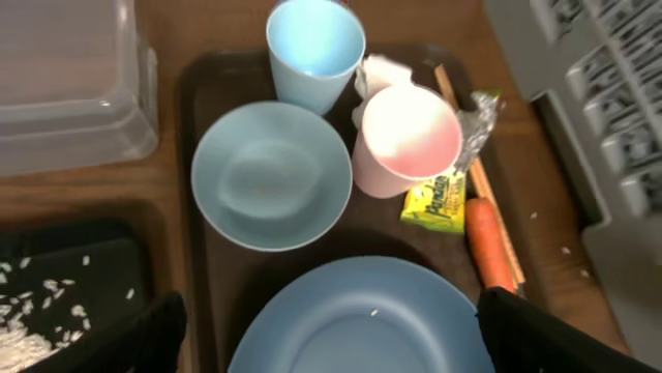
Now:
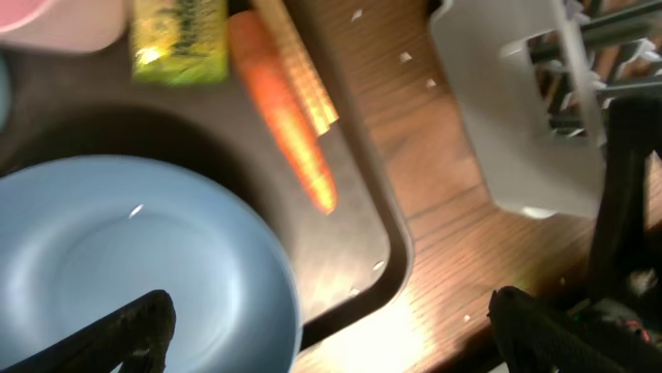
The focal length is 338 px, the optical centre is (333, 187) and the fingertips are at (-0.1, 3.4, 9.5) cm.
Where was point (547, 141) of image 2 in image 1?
out of view
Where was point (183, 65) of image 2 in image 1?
[433, 219]
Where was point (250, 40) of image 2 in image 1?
[486, 215]
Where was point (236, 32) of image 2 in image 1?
[475, 208]
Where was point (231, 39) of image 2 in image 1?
[468, 211]
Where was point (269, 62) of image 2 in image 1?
[496, 230]
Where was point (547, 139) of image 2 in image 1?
out of view
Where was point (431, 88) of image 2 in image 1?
[585, 277]
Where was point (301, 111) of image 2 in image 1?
[509, 267]
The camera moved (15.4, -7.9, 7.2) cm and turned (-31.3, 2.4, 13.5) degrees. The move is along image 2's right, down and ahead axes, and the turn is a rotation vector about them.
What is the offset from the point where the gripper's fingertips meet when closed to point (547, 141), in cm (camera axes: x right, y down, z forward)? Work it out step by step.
In image 1: out of view, so can't triangulate
Estimated depth: about 19.3 cm
Right of the camera: about 12.4 cm
Down from the camera: about -2.6 cm
From the fingertips = (right, down, depth) - fingertips = (12.4, -2.6, 19.3) - (-0.1, 3.4, 9.5) = (12.5, -6.0, 9.8) cm
Would closing now pinch that exact spot? no
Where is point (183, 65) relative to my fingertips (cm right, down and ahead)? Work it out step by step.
In image 1: (433, 219)
Lens distortion: small
Corrected for the turn = (433, 219) rotated by (31.3, -2.4, -13.5) degrees = (411, -2)
Parallax in x = 411 - 183 = 228 px
Pixels from centre = 411 - 333 = 78 px
Depth = (focal length * move right - pixels from centre * move ahead) / parallax = (338 * 15.4 - 78 * 7.2) / 228 = (5205.2 - 561.6) / 228 = 4643.6 / 228 = 20.4 cm
Right of the camera: about -9.2 cm
Down from the camera: about -7.4 cm
From the fingertips = (right, down, depth) - fingertips = (-9.2, -7.4, 20.4) - (-0.1, 3.4, 9.5) = (-9.1, -10.8, 10.9) cm
Would closing now pinch that exact spot? no
